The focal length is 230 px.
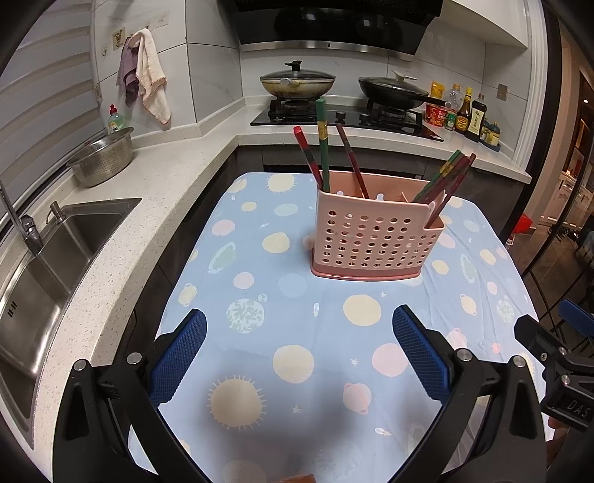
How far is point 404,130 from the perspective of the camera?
0.737m

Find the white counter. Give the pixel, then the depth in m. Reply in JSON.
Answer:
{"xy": [156, 178], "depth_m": 0.470}

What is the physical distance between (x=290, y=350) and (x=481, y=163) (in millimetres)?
929

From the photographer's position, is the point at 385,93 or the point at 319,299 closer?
the point at 319,299

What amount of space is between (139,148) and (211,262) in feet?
2.328

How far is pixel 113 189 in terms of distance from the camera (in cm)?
45.7

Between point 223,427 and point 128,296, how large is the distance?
0.711ft

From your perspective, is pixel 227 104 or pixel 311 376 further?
pixel 227 104

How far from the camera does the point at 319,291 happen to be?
321mm

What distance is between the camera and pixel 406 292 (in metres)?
0.315

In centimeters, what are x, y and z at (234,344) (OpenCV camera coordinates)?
(-7.9, 13.0, 25.9)

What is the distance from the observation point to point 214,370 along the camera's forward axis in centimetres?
23.2

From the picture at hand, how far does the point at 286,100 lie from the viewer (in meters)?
0.867

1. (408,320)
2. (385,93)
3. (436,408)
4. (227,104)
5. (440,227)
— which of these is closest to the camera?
(408,320)

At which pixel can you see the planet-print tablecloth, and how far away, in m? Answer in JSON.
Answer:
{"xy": [297, 334], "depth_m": 0.272}

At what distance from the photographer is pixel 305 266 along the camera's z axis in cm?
35.4

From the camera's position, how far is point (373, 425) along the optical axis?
0.601 ft

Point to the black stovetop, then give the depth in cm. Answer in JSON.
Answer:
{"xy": [345, 117], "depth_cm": 79.4}

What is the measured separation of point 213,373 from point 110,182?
0.620 metres

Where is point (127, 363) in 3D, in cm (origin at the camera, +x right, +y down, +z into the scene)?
(-6.2, 4.5, 5.8)

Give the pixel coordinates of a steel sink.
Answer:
(45,253)

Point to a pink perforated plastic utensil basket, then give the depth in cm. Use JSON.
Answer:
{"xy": [375, 242], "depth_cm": 28.2}
